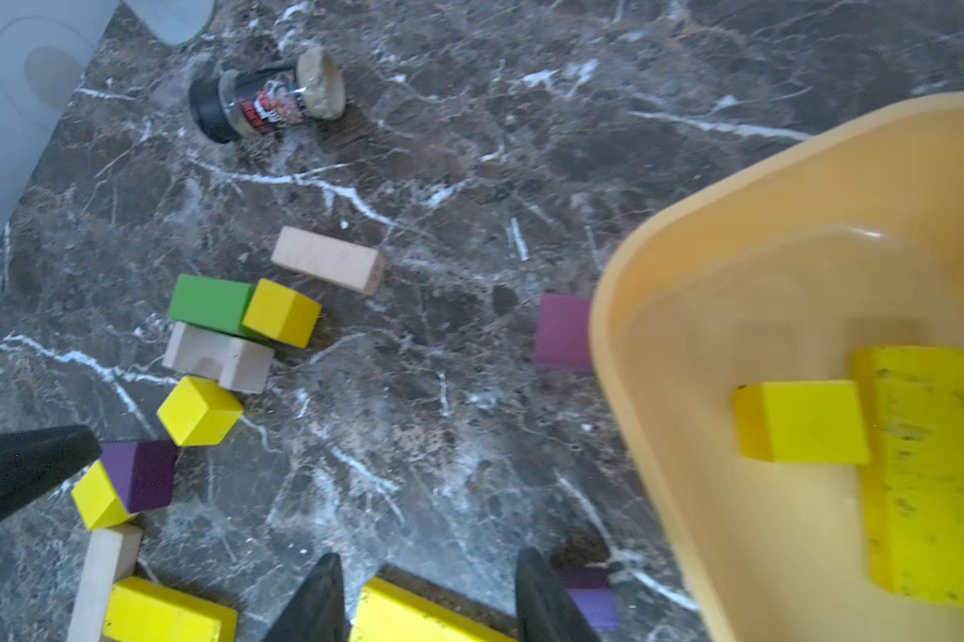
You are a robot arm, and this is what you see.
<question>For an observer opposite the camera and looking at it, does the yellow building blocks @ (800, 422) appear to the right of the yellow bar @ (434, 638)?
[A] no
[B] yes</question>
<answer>A</answer>
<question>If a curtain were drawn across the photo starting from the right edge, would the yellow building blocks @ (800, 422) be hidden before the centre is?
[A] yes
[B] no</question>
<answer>A</answer>
